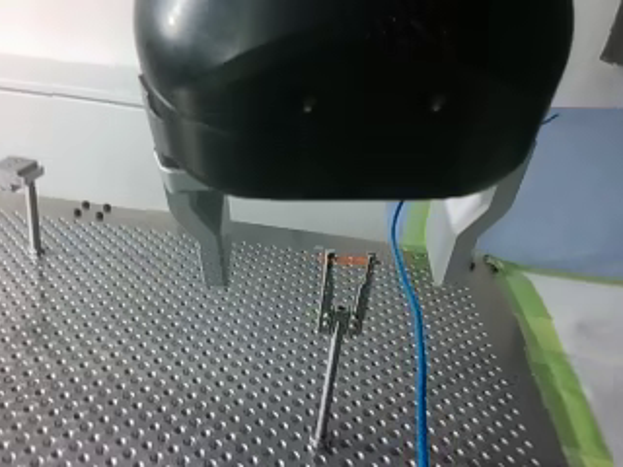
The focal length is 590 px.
Q1. Tell me if the clip-topped post @ [341, 312] is nearer to the camera than 30 in.
[A] No
[B] Yes
A1. [B]

Q2. Find the depth of pixel [39, 388].
[A] 9.0 in
[B] 18.7 in
[C] 2.1 in
[D] 4.3 in
A2. [B]

Q3. Which sits further from the lens, pixel [220, 298] or pixel [540, 434]?
[A] pixel [220, 298]
[B] pixel [540, 434]
A3. [A]

Q4. Checking: how far is pixel [20, 67] from my camera right now?
[A] 18.5 in
[B] 52.5 in
[C] 31.2 in
A4. [B]

Q5. Tell me the distance from the viewpoint to pixel [100, 63].
[A] 114.9 in
[B] 56.6 in
[C] 163.6 in
[D] 80.7 in
A5. [B]

Q6. As seen in the photo, which lies farther from the camera: pixel [571, 279] or pixel [148, 263]?
[A] pixel [571, 279]
[B] pixel [148, 263]
A6. [A]

Q7. How far is the clip-topped post @ [341, 312] located from pixel [220, 298]?
[A] 10.0 in
[B] 7.0 in
A7. [A]

